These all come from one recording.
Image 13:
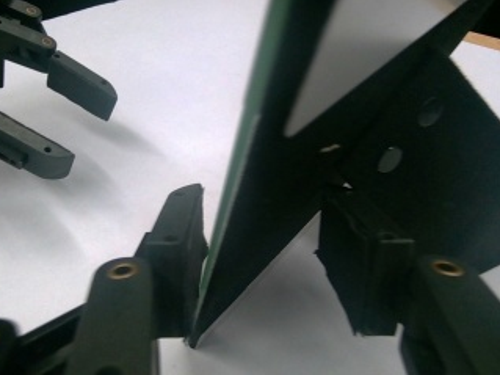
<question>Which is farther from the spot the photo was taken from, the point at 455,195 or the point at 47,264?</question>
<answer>The point at 47,264</answer>
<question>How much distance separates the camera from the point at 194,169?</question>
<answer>220 millimeters</answer>
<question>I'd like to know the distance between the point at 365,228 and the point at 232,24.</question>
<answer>371 millimeters</answer>
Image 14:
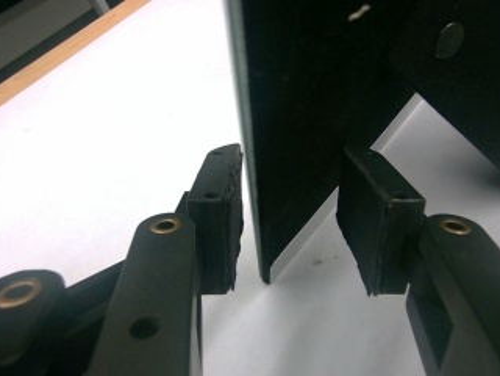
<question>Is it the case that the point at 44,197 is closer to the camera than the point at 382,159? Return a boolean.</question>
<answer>False</answer>
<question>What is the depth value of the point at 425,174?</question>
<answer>159 millimeters</answer>
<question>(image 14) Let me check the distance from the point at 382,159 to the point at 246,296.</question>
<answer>82 millimeters</answer>
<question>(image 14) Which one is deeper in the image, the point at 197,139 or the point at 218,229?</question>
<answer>The point at 197,139</answer>
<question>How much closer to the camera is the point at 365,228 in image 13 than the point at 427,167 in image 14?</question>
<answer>85 millimeters</answer>
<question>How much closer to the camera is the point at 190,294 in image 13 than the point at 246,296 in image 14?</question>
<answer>63 millimeters</answer>
